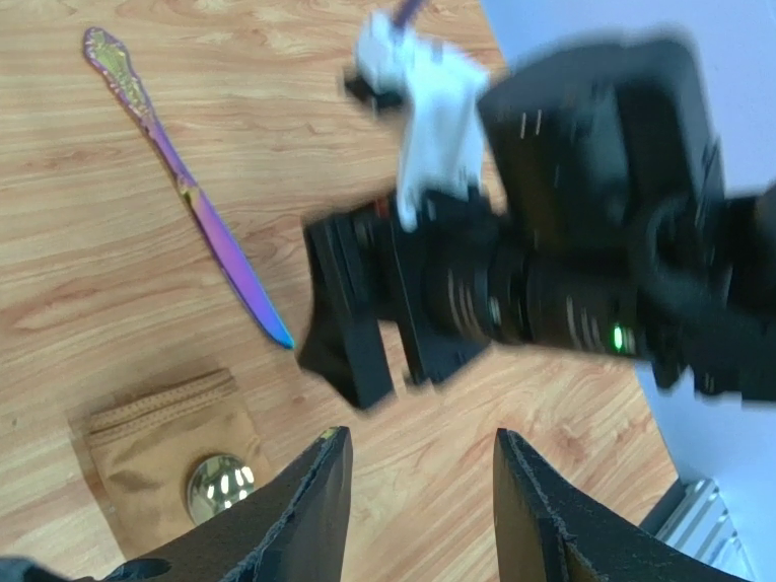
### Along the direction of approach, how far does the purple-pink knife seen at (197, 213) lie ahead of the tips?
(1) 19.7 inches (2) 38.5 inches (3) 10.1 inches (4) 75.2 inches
3

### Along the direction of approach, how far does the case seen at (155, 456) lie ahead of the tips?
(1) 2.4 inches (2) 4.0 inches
2

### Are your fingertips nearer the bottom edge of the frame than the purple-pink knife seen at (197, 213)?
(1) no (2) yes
2

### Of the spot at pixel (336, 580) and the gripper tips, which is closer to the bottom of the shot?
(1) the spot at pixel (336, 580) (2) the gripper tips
1

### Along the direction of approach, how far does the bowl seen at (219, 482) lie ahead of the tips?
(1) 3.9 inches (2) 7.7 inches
1

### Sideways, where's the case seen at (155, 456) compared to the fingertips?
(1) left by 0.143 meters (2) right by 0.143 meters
1

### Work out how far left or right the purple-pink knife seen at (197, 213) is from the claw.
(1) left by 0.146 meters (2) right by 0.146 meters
1

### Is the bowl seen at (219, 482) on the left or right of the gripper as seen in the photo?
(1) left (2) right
1

